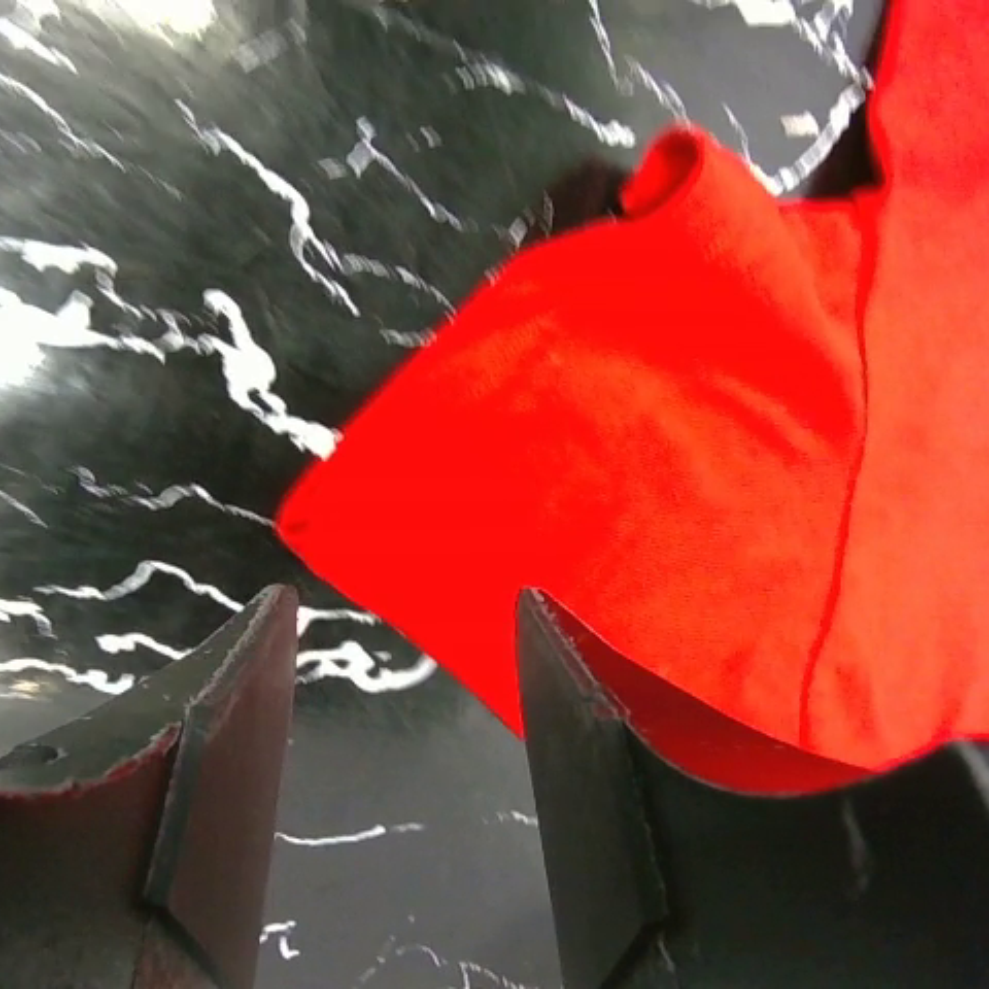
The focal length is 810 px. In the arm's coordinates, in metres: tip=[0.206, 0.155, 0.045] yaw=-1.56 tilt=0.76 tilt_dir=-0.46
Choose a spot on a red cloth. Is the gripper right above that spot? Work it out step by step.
Red cloth: pixel (744, 423)
Where the gripper would land: (340, 558)
Gap right in the picture ~ 0.108 m
Gap up in the picture ~ 0.025 m
Picture right, in the arm's axes = (cos(yaw), sin(yaw)) = (cos(-1.56), sin(-1.56)) = (0.011, -1.000)
Picture up, in the arm's axes = (-sin(yaw), cos(yaw)) = (1.000, 0.011)
Move = gap right * picture right + gap up * picture up = 0.108 * (0.011, -1.000) + 0.025 * (1.000, 0.011) = (0.026, -0.108) m
Target = tip + move = (0.206, 0.155) + (0.026, -0.108) = (0.232, 0.047) m
Distance to move = sqrt(0.026**2 + (-0.108)**2) = 0.111 m
Lined up (within 0.02 m)? 0.111 >= 0.02, so no
